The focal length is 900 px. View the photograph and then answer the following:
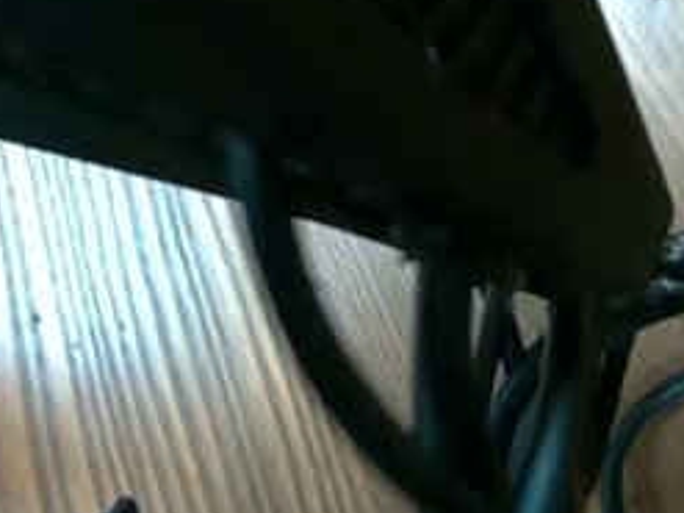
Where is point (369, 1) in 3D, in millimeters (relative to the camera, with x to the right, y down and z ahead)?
(2, -22, 76)

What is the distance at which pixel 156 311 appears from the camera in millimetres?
318

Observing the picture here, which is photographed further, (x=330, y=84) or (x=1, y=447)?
(x=1, y=447)

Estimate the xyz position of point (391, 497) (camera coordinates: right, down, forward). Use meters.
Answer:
(0.016, 0.074, 0.279)

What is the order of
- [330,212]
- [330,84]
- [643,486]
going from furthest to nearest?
[643,486] > [330,212] > [330,84]

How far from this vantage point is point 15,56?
7.6 centimetres

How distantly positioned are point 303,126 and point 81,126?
0.078 ft

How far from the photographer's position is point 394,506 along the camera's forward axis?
27.9cm

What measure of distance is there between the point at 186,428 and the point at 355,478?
6.2 centimetres

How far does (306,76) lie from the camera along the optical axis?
0.229 ft

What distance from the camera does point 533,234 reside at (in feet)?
0.30

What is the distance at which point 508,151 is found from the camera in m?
0.09

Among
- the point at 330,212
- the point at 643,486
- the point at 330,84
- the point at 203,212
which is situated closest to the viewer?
the point at 330,84

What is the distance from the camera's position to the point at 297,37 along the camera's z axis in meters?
0.07

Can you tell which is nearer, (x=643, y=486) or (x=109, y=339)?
(x=643, y=486)

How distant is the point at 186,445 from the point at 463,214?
0.776ft

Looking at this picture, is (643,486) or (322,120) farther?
(643,486)

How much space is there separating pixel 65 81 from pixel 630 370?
219mm

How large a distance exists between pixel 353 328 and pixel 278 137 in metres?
0.22

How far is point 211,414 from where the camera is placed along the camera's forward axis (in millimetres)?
304

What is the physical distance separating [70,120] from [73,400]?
0.26 m

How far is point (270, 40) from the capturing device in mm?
66

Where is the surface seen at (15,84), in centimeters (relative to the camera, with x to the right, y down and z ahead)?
(-2.9, -1.5, 8.0)
